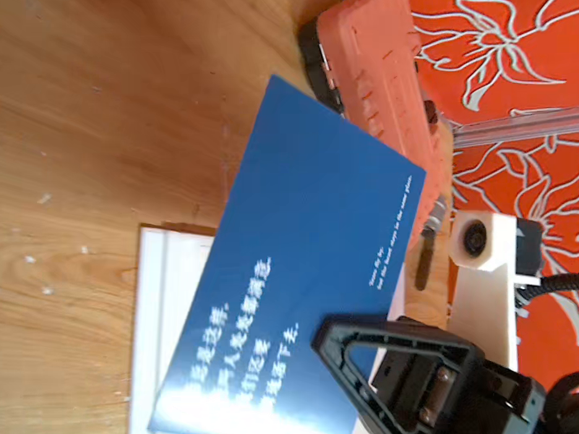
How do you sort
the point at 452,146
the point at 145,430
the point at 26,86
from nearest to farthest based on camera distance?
1. the point at 26,86
2. the point at 145,430
3. the point at 452,146

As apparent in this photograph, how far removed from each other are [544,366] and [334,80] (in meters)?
0.635

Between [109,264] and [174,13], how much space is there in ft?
0.570

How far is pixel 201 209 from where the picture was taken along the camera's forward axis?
1.099 feet

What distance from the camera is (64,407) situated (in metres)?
0.252

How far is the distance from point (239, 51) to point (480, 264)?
0.855 feet

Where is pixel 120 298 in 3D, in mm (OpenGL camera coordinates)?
(-102, -49, -281)

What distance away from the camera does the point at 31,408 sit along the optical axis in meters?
0.241

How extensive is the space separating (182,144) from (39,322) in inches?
5.53

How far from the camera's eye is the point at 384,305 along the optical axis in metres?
0.216

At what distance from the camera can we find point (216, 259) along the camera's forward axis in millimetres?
186

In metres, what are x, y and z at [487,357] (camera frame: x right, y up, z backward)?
(0.120, -0.079, -0.229)

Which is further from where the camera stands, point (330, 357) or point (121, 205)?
point (121, 205)

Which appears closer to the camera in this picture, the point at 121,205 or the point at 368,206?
the point at 368,206

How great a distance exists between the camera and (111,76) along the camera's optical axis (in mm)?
291

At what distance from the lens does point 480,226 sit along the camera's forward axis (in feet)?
0.780

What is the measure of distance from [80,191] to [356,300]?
17.3cm

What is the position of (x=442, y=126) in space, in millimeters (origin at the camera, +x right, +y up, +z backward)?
(302, 165, -788)

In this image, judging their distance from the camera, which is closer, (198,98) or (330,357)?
(330,357)

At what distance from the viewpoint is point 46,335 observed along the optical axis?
0.250 metres

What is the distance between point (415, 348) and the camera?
20.8 centimetres

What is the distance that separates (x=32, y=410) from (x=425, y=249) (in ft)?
1.823

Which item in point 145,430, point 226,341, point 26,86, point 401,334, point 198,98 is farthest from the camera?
point 198,98
